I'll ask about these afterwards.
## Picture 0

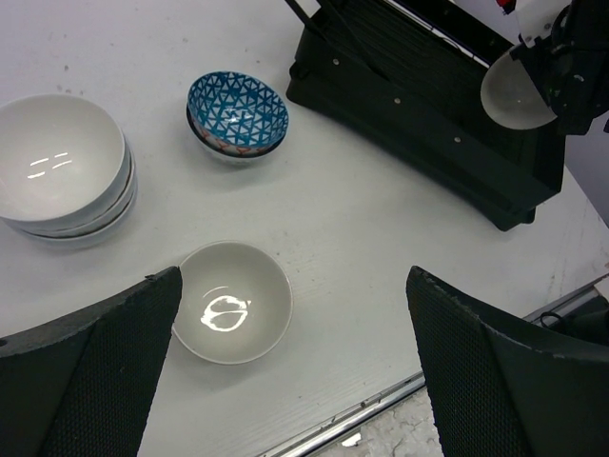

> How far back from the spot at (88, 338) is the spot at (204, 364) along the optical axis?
28 cm
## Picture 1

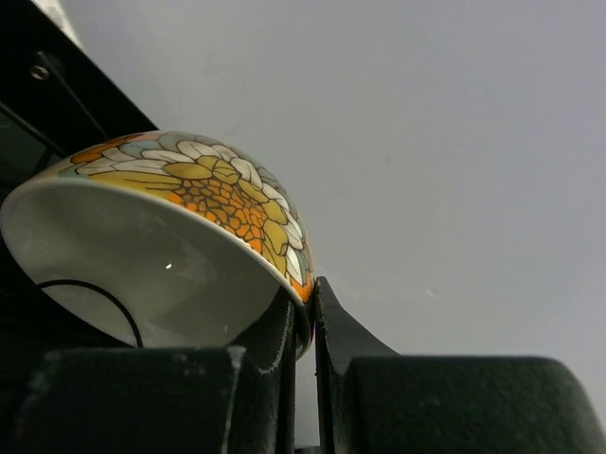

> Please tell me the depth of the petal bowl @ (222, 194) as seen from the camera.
11 cm
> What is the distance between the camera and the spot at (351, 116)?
29 cm
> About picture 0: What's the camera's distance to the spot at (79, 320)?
9 cm
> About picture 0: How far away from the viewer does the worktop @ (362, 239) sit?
49 cm
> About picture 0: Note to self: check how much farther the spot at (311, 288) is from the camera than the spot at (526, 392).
37 cm
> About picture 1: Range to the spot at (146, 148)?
11 cm
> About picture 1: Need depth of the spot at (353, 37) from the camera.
27 cm
